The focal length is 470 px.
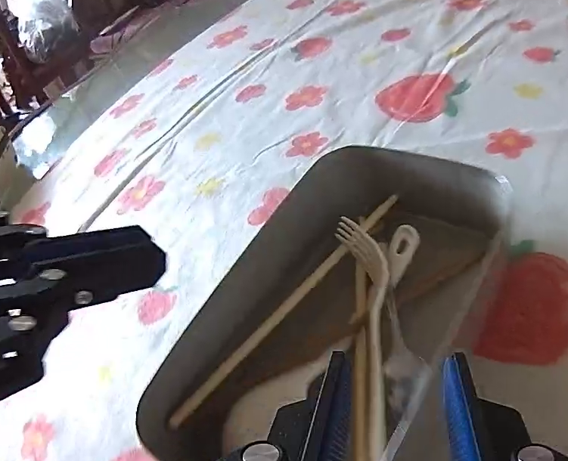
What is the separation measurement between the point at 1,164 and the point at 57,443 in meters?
0.50

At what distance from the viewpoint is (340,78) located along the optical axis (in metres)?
0.45

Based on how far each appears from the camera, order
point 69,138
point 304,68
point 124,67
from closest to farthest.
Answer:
1. point 304,68
2. point 69,138
3. point 124,67

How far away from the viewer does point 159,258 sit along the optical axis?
0.18m

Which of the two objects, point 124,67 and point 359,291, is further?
point 124,67

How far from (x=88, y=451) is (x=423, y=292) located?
0.789 feet

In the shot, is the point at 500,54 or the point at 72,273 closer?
the point at 72,273

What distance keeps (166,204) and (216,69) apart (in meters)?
0.25

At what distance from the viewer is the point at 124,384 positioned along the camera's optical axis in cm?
29.1

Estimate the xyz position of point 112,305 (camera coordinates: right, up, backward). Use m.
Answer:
(-0.137, -0.056, -0.346)

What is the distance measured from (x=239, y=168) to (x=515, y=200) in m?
0.23

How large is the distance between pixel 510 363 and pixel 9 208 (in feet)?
2.05

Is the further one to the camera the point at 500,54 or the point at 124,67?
the point at 124,67

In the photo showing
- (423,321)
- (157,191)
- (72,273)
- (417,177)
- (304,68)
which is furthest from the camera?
(304,68)

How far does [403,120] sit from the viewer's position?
1.216 ft

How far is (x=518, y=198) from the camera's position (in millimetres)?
274

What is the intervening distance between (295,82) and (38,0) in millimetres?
1656

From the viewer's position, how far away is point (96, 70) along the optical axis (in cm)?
83.3

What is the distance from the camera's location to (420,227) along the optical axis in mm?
283

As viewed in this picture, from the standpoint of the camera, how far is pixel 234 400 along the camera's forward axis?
23.3 cm

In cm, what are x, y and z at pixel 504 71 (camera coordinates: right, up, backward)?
(19.5, 15.1, -37.6)

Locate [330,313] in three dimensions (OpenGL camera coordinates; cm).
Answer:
(2.6, -4.8, -26.8)

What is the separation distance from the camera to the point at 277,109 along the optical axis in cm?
44.9
